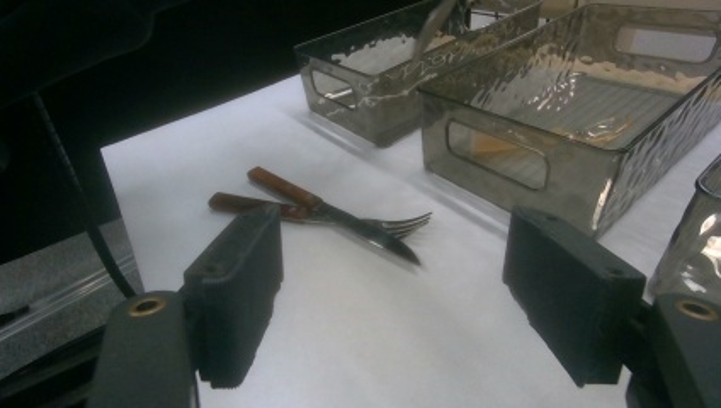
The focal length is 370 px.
The spot at (482, 327) lies at roughly 21.1 centimetres from the camera.
The spot at (368, 337) lies at roughly 21.6 centimetres from the camera.
The spot at (145, 75) lies at roughly 107.5 centimetres from the camera.
The spot at (72, 240) lies at roughly 138.5 centimetres from the camera.
